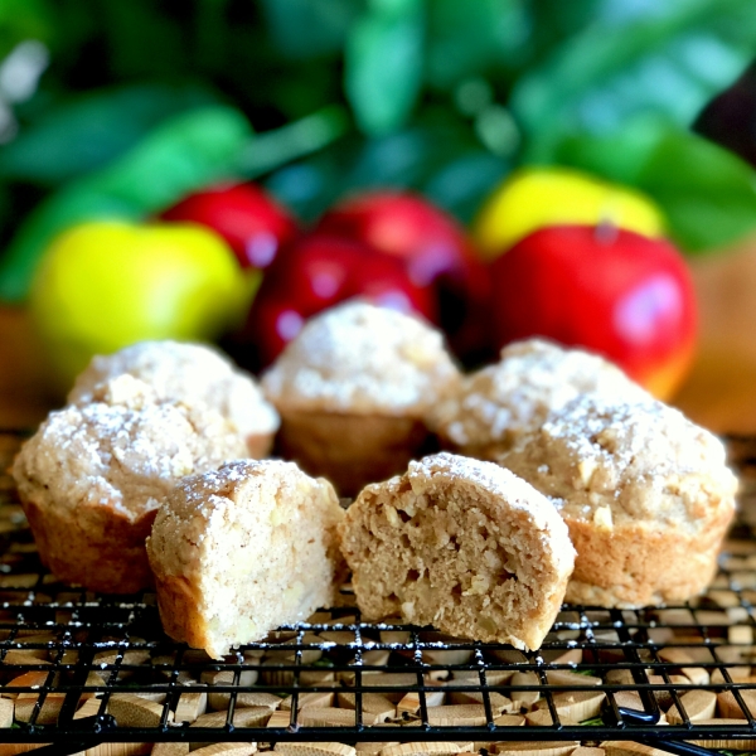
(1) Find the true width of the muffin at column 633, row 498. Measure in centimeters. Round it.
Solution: 6 cm
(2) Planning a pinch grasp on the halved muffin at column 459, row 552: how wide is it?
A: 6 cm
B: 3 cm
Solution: A
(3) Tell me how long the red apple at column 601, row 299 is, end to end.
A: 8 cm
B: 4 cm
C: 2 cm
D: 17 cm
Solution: A
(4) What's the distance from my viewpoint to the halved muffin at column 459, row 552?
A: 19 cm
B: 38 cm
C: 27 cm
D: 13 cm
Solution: B
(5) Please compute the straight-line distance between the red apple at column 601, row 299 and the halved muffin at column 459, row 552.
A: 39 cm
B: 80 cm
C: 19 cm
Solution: C
